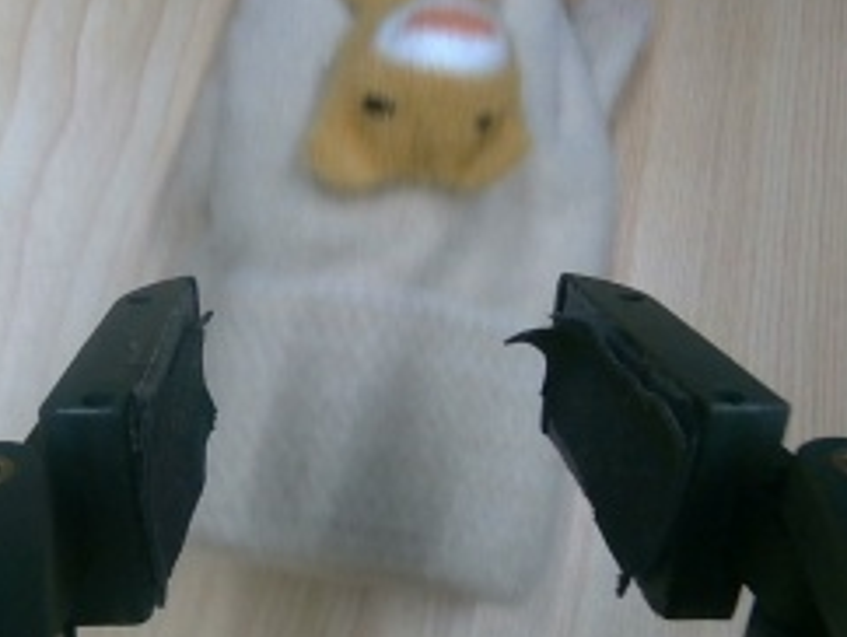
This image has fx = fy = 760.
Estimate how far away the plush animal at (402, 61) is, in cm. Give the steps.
True size ≈ 3.3 cm
Edge pixels: (337, 61), (512, 61)
Size in the image = 512 - 337 = 175 px
Distance from the camera = focal length * true size / size in the image = 760 * 3.3 / 175 = 14.3 cm
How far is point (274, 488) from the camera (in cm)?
13.1
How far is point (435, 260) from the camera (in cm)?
14.4
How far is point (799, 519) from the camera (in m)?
0.070
